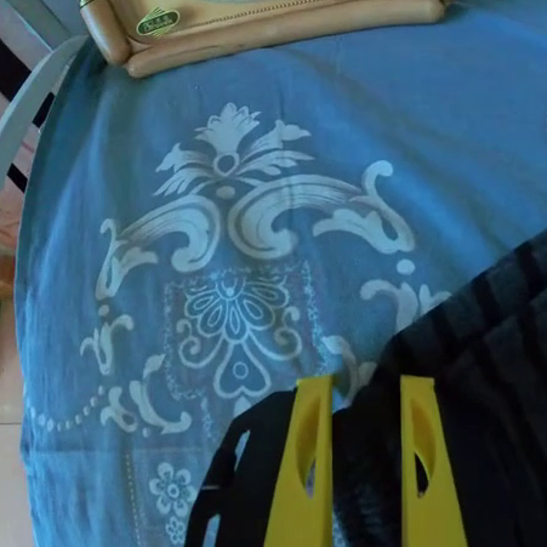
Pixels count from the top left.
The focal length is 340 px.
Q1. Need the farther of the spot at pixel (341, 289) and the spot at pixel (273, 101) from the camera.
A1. spot at pixel (273, 101)

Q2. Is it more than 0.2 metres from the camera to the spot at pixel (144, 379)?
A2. yes

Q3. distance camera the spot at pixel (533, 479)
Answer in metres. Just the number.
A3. 0.117

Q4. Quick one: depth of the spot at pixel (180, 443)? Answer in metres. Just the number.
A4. 0.229

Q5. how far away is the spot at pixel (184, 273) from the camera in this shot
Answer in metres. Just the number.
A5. 0.281

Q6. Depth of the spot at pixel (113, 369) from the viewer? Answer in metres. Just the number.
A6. 0.272

